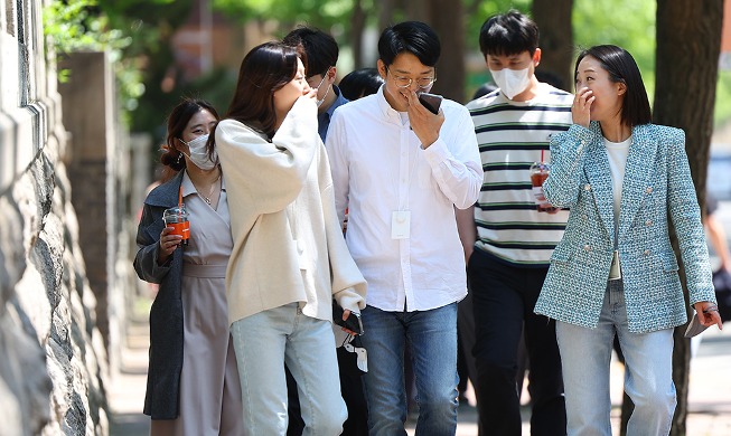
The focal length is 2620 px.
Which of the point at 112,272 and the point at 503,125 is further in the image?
the point at 112,272

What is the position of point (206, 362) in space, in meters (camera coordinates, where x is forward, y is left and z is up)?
(11.03, 0.67, -0.61)

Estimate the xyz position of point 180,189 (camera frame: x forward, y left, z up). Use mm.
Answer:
(11289, 796, 123)

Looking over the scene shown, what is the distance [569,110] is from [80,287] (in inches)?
203

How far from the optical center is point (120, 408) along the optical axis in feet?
65.8

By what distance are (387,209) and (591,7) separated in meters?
53.1

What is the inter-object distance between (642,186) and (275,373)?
71.7 inches

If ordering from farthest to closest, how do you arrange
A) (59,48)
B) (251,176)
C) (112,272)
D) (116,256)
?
(116,256), (112,272), (59,48), (251,176)

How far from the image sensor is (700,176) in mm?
14266

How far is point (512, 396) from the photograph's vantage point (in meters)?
12.4

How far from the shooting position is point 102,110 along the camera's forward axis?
22.1 meters

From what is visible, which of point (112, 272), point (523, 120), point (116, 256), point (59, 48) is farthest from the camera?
point (116, 256)

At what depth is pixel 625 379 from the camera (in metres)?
11.1

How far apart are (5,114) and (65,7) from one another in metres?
9.92

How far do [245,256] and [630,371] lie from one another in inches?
70.2

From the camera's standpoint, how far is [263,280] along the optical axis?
9992 mm

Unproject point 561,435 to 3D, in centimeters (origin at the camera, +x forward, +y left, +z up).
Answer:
(1283, -96, -107)

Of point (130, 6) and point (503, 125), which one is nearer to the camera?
point (503, 125)

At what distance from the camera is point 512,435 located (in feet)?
40.9

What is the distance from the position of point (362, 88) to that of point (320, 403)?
4047 millimetres

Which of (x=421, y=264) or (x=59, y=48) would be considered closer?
(x=421, y=264)

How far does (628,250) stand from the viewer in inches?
422

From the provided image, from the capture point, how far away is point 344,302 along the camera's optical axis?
410 inches
